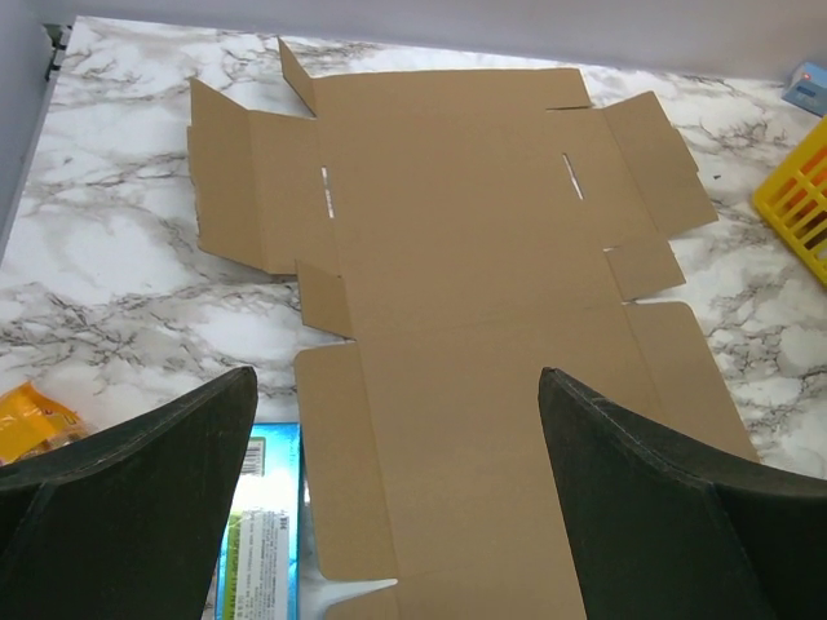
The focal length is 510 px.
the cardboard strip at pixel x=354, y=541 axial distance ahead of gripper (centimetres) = 2
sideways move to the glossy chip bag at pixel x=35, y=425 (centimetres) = 22 to the left
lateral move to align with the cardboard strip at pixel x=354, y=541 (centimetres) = 4 to the left
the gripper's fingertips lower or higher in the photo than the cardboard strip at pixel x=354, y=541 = higher
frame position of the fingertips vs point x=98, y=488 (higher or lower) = higher
